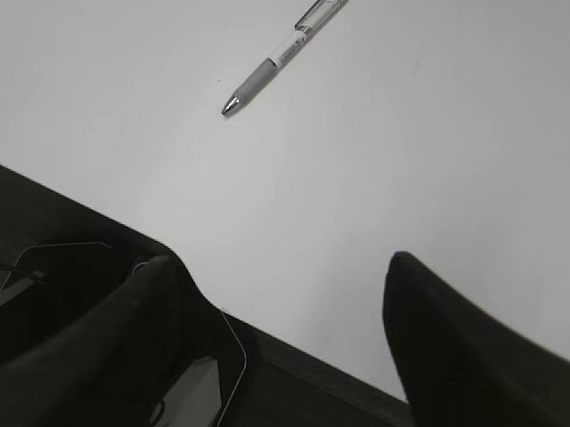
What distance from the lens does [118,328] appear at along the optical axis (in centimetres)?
8.3

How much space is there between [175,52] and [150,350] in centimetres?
28.3

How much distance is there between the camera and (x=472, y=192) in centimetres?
32.5

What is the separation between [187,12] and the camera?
339 mm

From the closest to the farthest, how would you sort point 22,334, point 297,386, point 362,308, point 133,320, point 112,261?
point 133,320 < point 362,308 < point 22,334 < point 112,261 < point 297,386

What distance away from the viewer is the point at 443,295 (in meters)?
0.09

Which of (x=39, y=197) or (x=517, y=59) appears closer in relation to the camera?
(x=517, y=59)

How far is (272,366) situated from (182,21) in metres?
0.84

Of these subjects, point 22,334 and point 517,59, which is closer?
point 517,59

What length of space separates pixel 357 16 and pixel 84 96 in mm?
217

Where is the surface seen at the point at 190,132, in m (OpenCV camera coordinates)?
(-0.073, -0.048, 0.330)

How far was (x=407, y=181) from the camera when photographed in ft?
1.07

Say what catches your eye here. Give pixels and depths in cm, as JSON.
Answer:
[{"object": "pen", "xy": [275, 61], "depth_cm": 32.8}]

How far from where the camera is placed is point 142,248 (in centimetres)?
98.4

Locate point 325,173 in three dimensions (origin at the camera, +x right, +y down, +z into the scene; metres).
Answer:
(0.029, -0.017, 0.326)

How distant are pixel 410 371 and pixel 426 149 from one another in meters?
0.25

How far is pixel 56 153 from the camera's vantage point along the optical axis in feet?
1.08

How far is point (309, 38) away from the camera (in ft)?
1.10
